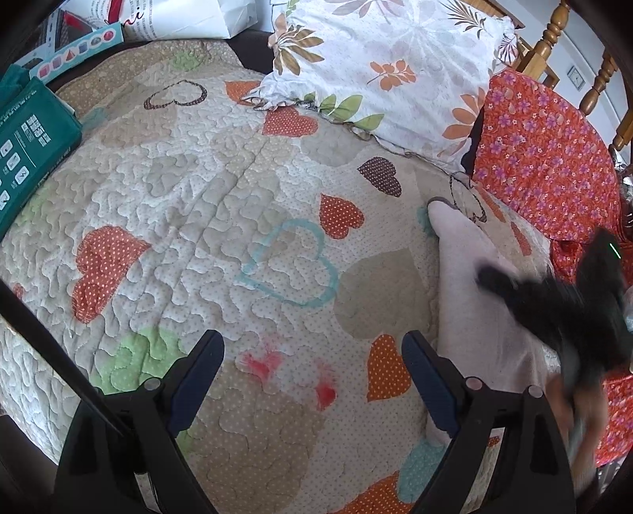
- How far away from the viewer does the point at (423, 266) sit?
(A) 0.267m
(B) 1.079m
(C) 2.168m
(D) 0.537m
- A
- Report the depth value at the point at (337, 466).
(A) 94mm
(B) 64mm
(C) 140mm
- C
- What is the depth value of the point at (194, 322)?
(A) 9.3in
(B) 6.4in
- B
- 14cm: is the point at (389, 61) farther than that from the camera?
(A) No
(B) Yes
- B
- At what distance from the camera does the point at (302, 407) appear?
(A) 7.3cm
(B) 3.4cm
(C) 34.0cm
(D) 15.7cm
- D
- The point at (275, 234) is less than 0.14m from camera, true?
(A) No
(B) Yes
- A
